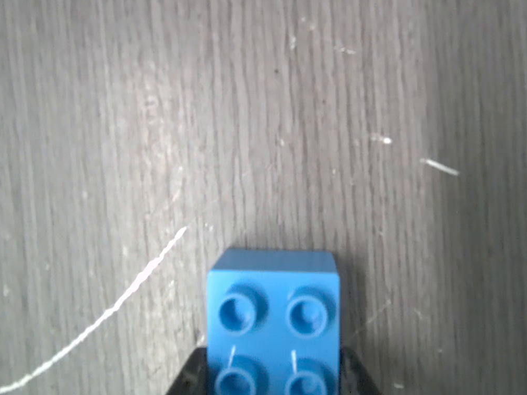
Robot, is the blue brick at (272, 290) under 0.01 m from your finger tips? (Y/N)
N
